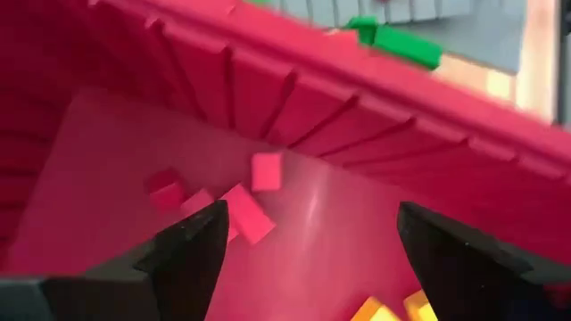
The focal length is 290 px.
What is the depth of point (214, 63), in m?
0.154
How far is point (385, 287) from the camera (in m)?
0.339
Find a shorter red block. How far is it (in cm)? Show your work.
Pixel: (251, 221)
Edges: (227, 193), (263, 236)
Size in pixels = sqrt((263 - 227)**2 + (236 - 193)**2) = 56 px
Physical size ~ 5.9 cm
Depth = focal length * physical size / size in pixels = 290 * 5.9 / 56 = 30.6 cm
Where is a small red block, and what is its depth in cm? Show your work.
Pixel: (165, 190)
Edges: (160, 172), (172, 210)
Size in pixels = sqrt((172 - 160)**2 + (210 - 172)**2) = 40 px
Physical size ~ 4.1 cm
Depth = focal length * physical size / size in pixels = 290 * 4.1 / 40 = 29.7 cm
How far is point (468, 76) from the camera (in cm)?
38.4
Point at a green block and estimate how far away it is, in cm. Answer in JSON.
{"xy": [399, 43], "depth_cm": 34.6}
